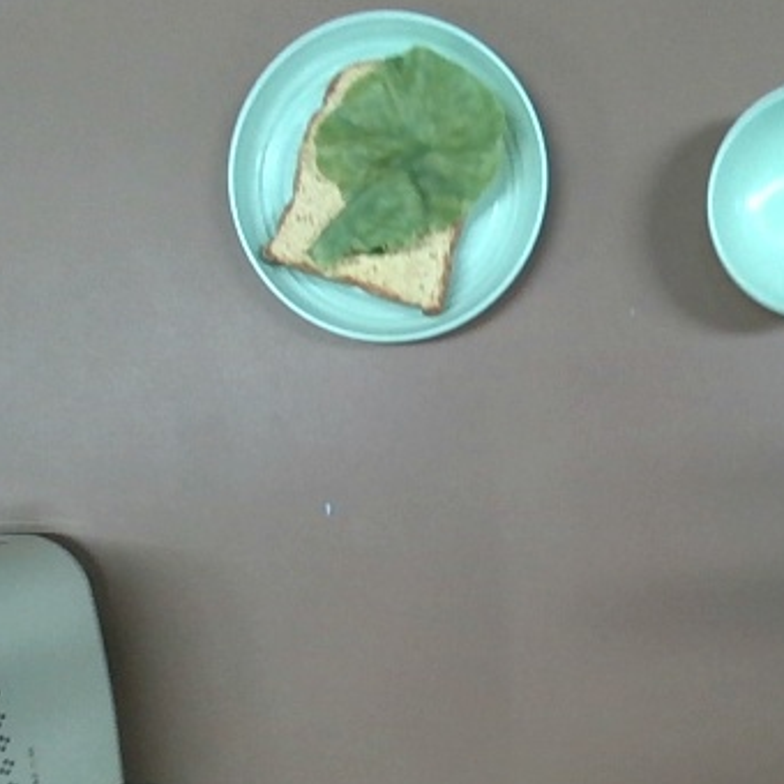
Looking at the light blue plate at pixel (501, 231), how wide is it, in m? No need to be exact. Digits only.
0.20

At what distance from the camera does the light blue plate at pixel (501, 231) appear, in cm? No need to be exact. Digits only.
57

